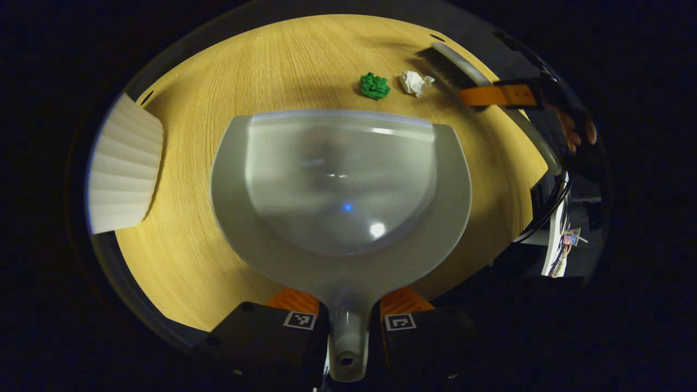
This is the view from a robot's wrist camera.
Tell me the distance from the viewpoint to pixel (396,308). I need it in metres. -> about 0.080 m
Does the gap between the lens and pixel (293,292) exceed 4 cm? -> yes
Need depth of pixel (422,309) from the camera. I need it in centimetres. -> about 7.5 cm
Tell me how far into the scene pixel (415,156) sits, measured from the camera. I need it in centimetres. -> about 15.8 cm
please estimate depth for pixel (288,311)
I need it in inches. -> about 2.8 in
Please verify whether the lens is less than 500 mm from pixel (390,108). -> yes
